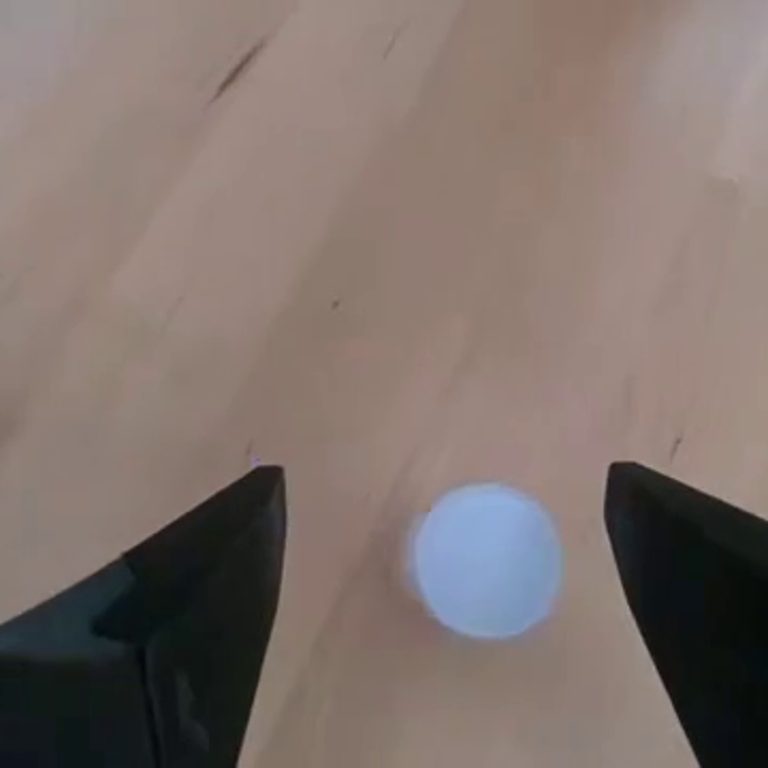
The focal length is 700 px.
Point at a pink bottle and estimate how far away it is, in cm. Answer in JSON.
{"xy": [485, 560], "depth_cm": 12.1}
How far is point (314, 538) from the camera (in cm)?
17.9
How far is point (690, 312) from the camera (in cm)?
20.4
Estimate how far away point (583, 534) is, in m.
0.18
